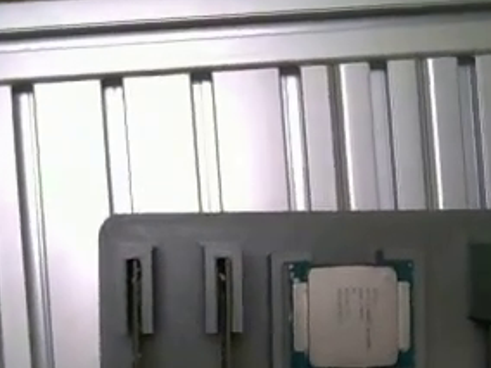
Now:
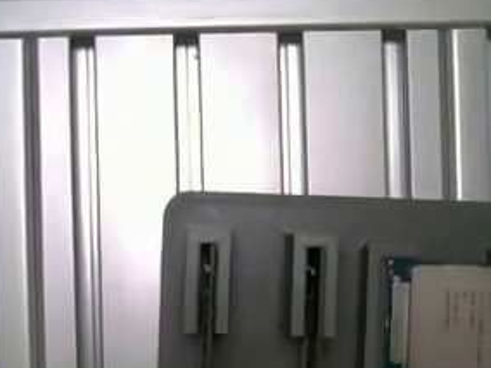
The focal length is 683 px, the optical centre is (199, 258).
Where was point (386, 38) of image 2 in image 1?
[283, 74]
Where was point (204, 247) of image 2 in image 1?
[129, 263]
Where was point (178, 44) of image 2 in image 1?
[106, 86]
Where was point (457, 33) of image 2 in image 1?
[343, 67]
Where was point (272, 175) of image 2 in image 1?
[192, 193]
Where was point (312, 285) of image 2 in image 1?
[222, 289]
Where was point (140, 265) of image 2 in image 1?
[81, 278]
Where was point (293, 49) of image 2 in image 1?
[205, 85]
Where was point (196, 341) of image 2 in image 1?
[127, 341]
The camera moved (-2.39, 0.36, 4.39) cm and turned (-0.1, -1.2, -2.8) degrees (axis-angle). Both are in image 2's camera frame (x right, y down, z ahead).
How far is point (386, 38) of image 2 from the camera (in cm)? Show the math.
Same point in image 1: (283, 74)
Lens distortion: small
With the camera's turn undone = (283, 74) rotated by (0.1, 1.2, 2.8) degrees = (307, 77)
Shift in x = 307 - 386 = -79 px
Pixels from centre = 307 - 199 = 108 px
Depth = (focal length * move right - pixels from centre * move ahead) / shift = (683 * (-2.39) - 108 * 4.39) / (-79) = (-1632.37 - 474.12) / (-79) = -2106.49 / (-79) = 26.7 cm
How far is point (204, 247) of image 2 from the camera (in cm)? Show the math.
Same point in image 1: (129, 263)
Lens distortion: small
With the camera's turn undone = (129, 263) rotated by (0.1, 1.2, 2.8) degrees = (143, 259)
Shift in x = 143 - 204 = -61 px
Pixels from centre = 143 - 199 = -56 px
Depth = (focal length * move right - pixels from centre * move ahead) / shift = (683 * (-2.39) - (-56) * 4.39) / (-61) = (-1632.37 - (-245.84)) / (-61) = -1386.53 / (-61) = 22.7 cm
